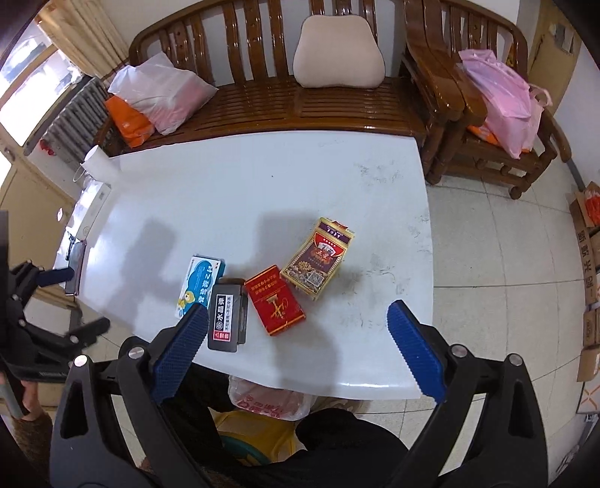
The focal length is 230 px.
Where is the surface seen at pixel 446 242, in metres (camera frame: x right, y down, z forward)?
(0.620, 0.007, 0.844)

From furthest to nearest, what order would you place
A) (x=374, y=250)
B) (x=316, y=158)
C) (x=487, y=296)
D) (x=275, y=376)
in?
(x=487, y=296)
(x=316, y=158)
(x=374, y=250)
(x=275, y=376)

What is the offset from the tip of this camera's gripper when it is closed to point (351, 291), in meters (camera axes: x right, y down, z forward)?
(0.073, 0.035, 0.191)

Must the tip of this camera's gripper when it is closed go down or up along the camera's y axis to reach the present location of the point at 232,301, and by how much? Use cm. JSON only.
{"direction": "down", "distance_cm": 4.9}

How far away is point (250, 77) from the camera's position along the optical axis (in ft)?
3.384

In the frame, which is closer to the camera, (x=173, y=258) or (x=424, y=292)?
(x=424, y=292)

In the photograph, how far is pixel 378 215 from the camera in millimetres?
362

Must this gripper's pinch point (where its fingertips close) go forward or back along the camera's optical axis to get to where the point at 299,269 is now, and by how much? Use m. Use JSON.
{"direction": "forward", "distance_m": 0.178}

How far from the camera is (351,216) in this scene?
0.368 meters

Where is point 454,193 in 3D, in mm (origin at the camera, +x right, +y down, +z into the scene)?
(749, -233, 926)

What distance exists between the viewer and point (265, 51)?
0.885 m

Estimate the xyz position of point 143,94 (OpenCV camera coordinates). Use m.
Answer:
(-0.727, -0.681, 0.722)

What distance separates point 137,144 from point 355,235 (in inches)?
47.68

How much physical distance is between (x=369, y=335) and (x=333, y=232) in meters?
0.155

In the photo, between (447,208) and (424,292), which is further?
(447,208)

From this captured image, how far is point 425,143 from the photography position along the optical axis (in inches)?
29.36

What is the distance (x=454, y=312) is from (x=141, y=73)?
1.755 meters

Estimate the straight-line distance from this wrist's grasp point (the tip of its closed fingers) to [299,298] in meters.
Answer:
0.204

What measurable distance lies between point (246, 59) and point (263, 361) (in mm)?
1342

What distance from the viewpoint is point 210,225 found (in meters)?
0.402

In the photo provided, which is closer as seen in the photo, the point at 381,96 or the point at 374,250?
the point at 374,250

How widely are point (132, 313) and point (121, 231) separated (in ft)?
0.697

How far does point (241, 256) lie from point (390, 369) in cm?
28.6

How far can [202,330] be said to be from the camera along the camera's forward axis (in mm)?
99

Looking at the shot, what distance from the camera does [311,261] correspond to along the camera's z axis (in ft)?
1.040

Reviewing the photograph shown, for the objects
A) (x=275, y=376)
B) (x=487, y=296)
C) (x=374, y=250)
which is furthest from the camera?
(x=487, y=296)

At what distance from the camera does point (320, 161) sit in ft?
1.394
